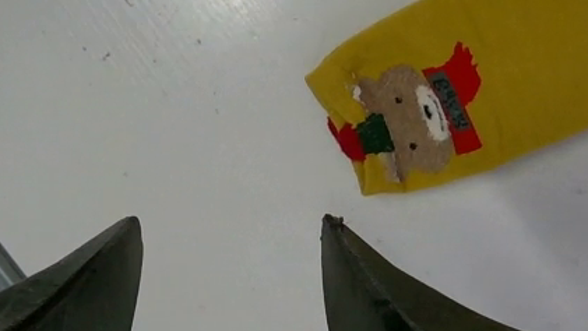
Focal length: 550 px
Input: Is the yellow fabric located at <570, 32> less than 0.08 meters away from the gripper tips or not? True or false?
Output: False
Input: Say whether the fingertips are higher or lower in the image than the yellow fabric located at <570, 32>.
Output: Lower
